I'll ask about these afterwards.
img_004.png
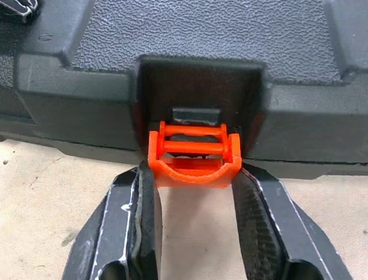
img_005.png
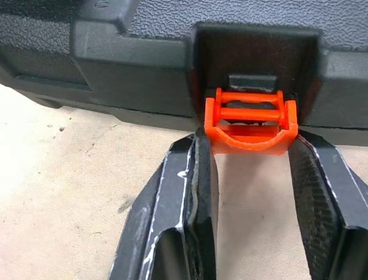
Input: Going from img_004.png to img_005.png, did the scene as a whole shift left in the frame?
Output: no
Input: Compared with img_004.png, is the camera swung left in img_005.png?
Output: yes
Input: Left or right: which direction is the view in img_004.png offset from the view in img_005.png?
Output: right
